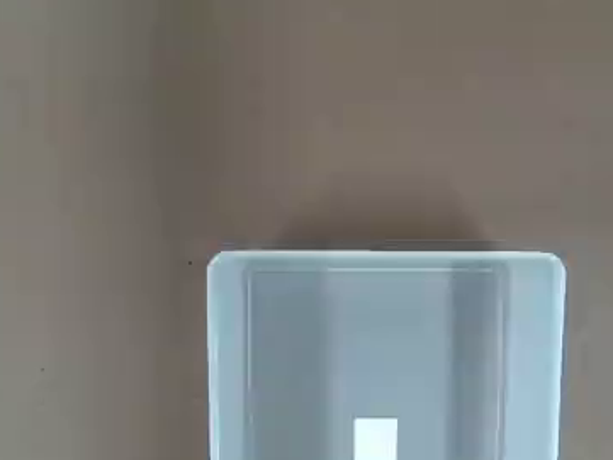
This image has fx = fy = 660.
Under 22 centimetres from the camera, the surface at 255,313?
a. No
b. Yes
Answer: a.
Give the 3D distance separating the surface at 294,192 and the surface at 394,352.
a. 22 centimetres
b. 15 centimetres
Answer: b.
Find the distance between the surface at 396,328 and the camera.
a. 100 centimetres
b. 29 centimetres
c. 54 centimetres
d. 186 centimetres
Answer: c.
